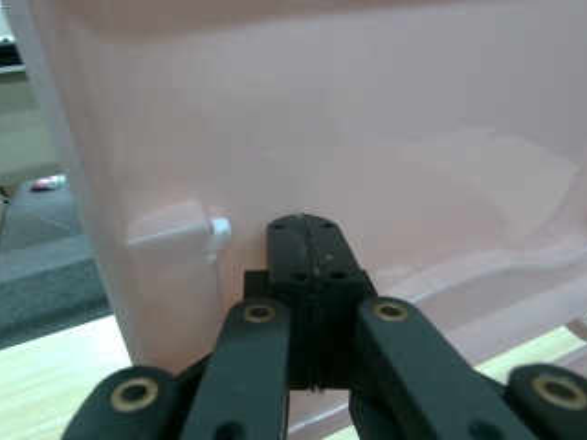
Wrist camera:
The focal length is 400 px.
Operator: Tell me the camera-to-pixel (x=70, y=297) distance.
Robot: 49.4 in.
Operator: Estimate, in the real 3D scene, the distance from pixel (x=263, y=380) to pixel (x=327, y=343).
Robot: 1.2 in.
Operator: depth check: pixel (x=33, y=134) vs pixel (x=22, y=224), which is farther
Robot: Pixel (x=22, y=224).
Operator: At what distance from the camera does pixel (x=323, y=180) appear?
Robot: 4.9 in.
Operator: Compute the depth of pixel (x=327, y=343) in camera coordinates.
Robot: 3.3 in.
